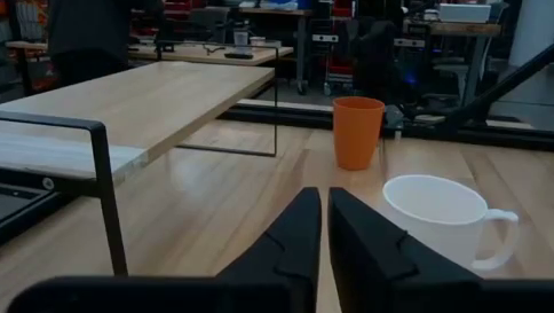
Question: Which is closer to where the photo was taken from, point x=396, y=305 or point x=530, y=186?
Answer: Point x=396, y=305.

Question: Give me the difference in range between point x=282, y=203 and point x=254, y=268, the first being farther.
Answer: 16.6 in.

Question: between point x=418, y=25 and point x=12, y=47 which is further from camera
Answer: Point x=12, y=47.

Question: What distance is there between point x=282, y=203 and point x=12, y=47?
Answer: 122.5 in.

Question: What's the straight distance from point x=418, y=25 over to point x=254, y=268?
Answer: 22.7 in.

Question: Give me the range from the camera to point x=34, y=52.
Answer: 115.4 in.

